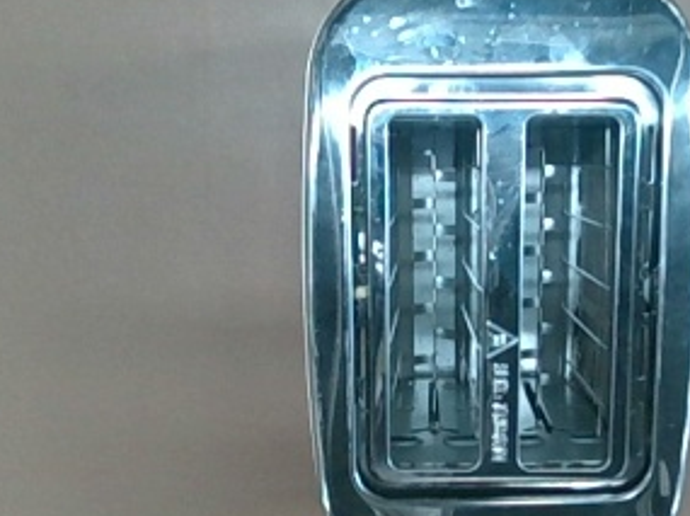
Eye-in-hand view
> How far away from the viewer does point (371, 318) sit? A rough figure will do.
approximately 37 centimetres
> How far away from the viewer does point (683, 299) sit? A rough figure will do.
approximately 36 centimetres
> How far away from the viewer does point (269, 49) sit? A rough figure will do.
approximately 54 centimetres
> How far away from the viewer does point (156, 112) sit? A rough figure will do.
approximately 55 centimetres
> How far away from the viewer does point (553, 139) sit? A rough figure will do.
approximately 36 centimetres
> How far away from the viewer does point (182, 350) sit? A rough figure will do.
approximately 56 centimetres
